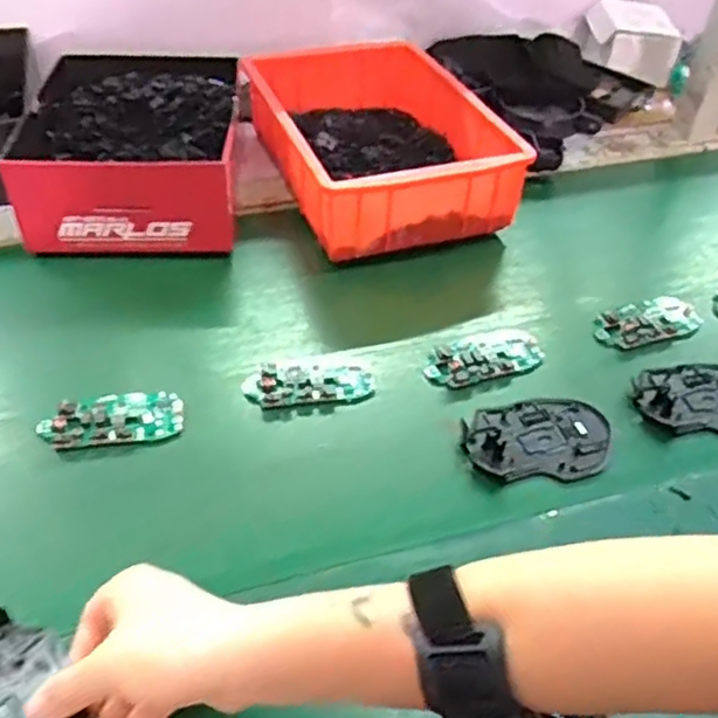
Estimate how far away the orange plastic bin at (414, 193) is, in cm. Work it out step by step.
Opposite edges: (263, 147), (534, 149)
Physical size ≈ 28.1 cm
Size in pixels = √((534 − 263)² + (149 − 147)²) = 271 px
Focal length ≈ 750 px
Depth = focal length × physical size / size in pixels = 750 × 28.1 / 271 = 77.8 cm
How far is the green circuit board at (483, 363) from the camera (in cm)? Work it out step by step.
Opposite edges: (423, 375), (540, 346)
Physical size ≈ 9.8 cm
Size in pixels = √((540 − 423)² + (375 − 346)²) = 121 px
Depth = focal length × physical size / size in pixels = 750 × 9.8 / 121 = 60.7 cm
